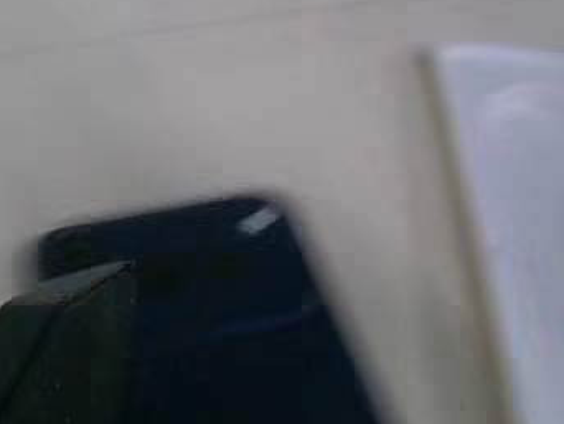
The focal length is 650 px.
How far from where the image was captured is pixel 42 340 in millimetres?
69

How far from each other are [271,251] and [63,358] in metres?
0.102

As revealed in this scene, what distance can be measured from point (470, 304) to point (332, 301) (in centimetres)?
4.0

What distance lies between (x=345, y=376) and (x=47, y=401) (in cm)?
9.9

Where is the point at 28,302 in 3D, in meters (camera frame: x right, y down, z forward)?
(-0.030, 0.011, 0.077)

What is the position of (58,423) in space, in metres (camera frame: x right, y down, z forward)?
(-0.024, 0.023, 0.071)

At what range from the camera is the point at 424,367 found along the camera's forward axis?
0.163 meters

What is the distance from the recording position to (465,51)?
0.754ft

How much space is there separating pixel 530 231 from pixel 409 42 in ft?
0.255

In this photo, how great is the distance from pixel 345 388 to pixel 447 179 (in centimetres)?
7.8

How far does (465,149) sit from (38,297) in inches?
6.28

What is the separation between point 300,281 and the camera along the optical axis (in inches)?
6.67

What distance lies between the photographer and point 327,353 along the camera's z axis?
0.159 m

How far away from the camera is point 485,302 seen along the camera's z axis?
0.585 feet

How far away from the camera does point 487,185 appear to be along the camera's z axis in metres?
0.202

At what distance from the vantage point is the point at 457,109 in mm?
216

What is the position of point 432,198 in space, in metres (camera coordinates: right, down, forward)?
(0.045, -0.004, 0.194)

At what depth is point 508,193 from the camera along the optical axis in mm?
202
